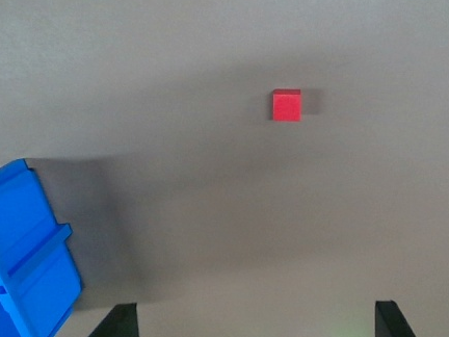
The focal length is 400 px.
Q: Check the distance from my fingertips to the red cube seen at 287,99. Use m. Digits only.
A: 0.377
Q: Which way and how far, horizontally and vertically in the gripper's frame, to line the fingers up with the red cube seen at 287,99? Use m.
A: right by 0.018, then up by 0.099
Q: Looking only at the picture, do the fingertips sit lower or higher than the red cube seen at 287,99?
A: lower
